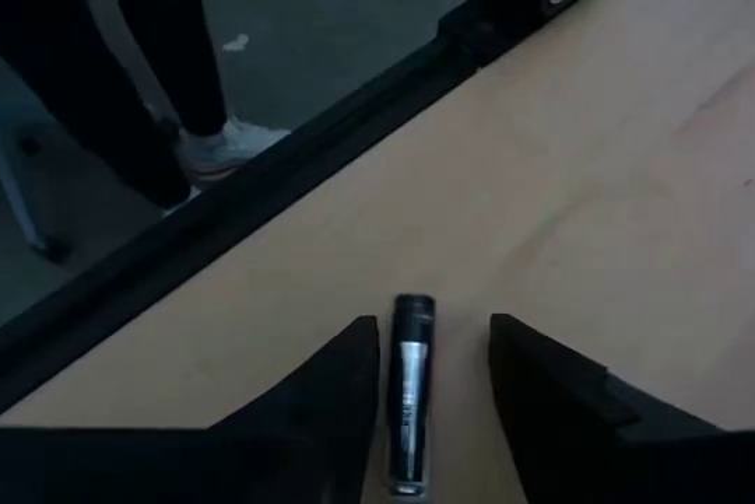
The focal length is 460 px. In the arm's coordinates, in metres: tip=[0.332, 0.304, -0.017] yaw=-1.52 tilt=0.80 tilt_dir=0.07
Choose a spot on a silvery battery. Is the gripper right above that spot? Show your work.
Silvery battery: pixel (410, 385)
Going straight down, the gripper lands at: (428, 332)
Error right in the image ~ -0.005 m
Error up in the image ~ -0.015 m
Image right, in the arm's axes = (cos(yaw), sin(yaw)) = (cos(-1.52), sin(-1.52)) = (0.051, -0.999)
Image up, in the arm's axes = (-sin(yaw), cos(yaw)) = (0.999, 0.051)
Move = error right * image right + error up * image up = -0.005 * (0.051, -0.999) + (-0.015) * (0.999, 0.051) = (-0.015, 0.004) m
Target = tip + move = (0.332, 0.304) + (-0.015, 0.004) = (0.317, 0.308) m
Length of the move = sqrt((-0.015)**2 + 0.004**2) = 0.016 m
Lined up (within 0.02 m)? 0.016 < 0.02, so yes
